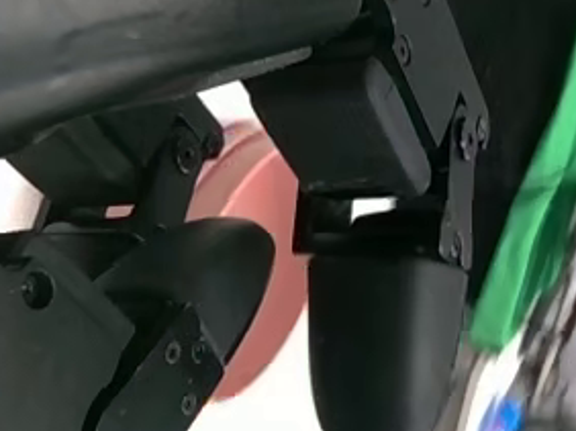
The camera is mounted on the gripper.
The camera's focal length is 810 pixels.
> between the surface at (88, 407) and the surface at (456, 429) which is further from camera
The surface at (456, 429).
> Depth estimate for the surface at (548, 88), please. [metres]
0.910 m.
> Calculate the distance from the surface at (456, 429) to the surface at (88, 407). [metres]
1.424 m.
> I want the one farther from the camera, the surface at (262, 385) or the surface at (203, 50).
The surface at (262, 385).
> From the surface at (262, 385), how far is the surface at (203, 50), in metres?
0.565 m.
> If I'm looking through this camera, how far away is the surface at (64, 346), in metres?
0.093 m.
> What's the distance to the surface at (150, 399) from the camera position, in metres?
0.104 m.
